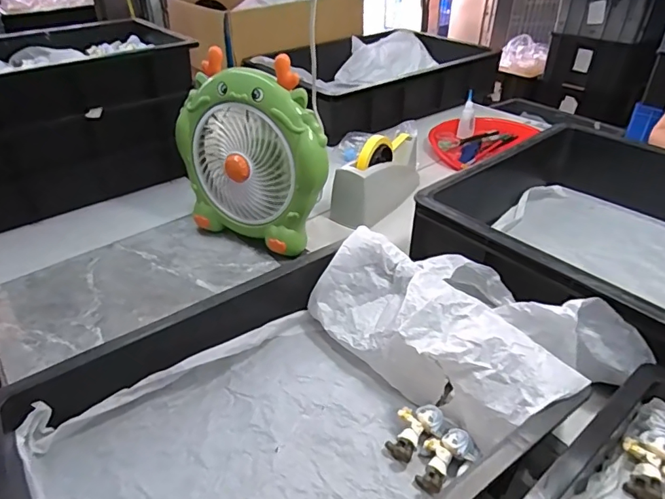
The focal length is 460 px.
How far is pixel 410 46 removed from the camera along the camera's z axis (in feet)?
4.25

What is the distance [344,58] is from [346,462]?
4.043 feet

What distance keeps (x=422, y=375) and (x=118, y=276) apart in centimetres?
47.9

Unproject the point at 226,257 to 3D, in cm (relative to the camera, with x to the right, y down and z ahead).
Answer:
(-16.7, 1.3, 71.1)

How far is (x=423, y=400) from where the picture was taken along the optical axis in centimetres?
46.7

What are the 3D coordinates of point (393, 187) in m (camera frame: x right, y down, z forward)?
(0.106, -0.109, 0.824)

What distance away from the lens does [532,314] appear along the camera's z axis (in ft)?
1.64

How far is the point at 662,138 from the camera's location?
3.558ft

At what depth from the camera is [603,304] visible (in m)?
0.47

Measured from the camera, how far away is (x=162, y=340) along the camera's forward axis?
0.47m

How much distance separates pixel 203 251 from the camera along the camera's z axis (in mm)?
730

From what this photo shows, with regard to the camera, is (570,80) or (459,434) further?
(570,80)

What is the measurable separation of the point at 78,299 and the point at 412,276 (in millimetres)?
475

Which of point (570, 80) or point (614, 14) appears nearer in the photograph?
point (614, 14)

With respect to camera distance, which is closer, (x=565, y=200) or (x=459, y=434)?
(x=459, y=434)

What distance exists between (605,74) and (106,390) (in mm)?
2324

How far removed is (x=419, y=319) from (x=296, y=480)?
190mm

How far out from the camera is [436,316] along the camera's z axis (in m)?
0.47

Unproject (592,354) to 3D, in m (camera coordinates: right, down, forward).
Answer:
(0.260, 0.106, 0.482)

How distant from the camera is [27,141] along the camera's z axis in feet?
2.45

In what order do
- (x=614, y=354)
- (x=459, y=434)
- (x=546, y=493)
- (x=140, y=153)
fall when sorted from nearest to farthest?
(x=546, y=493)
(x=459, y=434)
(x=614, y=354)
(x=140, y=153)

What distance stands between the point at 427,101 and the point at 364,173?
48.3cm

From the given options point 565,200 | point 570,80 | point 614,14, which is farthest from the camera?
point 570,80
